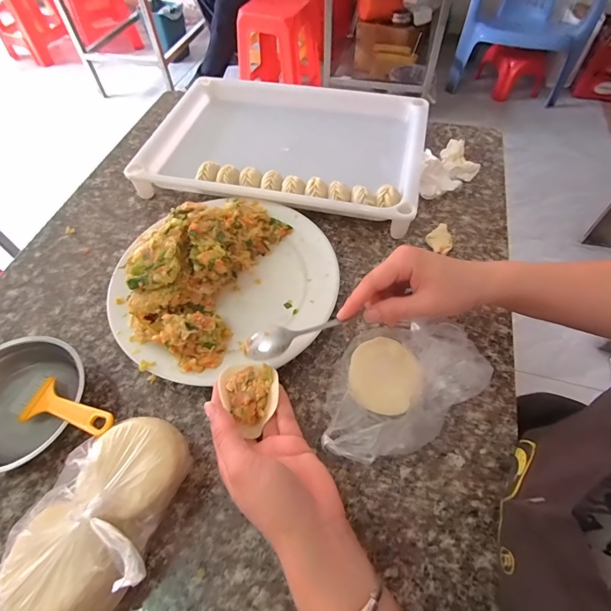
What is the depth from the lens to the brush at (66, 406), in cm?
31.8
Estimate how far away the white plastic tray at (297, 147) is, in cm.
52.6
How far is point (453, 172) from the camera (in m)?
0.476
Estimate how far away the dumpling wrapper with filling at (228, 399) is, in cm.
32.1
